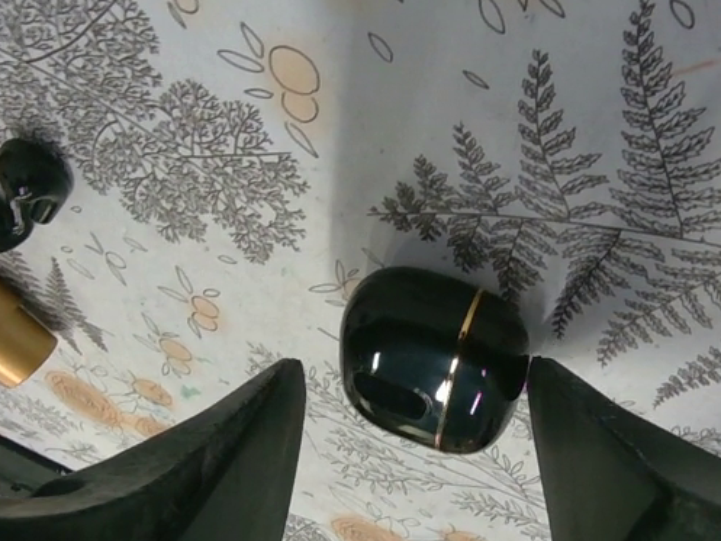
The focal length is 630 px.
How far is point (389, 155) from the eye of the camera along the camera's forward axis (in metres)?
0.13

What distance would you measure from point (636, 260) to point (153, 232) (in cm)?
13.0

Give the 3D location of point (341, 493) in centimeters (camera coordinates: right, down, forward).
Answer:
(-0.7, 9.2, 25.7)

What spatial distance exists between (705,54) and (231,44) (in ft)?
0.29

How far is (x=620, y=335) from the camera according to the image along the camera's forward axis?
13.7 centimetres

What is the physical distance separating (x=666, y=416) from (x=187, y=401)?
17.9 cm

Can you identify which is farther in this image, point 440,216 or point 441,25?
point 440,216

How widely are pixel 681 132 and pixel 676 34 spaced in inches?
0.66

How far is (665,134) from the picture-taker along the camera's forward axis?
10.3 cm

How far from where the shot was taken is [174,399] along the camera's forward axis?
259 mm

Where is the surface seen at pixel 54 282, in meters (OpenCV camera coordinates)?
(-0.107, 0.004, 0.230)

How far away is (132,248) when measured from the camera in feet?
0.64

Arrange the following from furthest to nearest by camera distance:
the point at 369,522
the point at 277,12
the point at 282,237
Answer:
the point at 369,522 → the point at 282,237 → the point at 277,12

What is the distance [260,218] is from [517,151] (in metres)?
0.07

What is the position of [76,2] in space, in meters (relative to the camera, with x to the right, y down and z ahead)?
(-0.059, -0.056, 0.139)

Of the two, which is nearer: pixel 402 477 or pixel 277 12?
pixel 277 12

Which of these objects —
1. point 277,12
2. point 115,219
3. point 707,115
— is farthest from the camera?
point 115,219

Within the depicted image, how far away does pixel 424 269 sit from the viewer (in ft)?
0.49

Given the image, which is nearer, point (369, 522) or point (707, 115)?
point (707, 115)

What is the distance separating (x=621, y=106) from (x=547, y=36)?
0.056 feet

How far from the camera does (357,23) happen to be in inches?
4.49

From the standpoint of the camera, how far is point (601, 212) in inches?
4.65

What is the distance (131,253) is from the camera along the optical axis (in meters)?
0.20
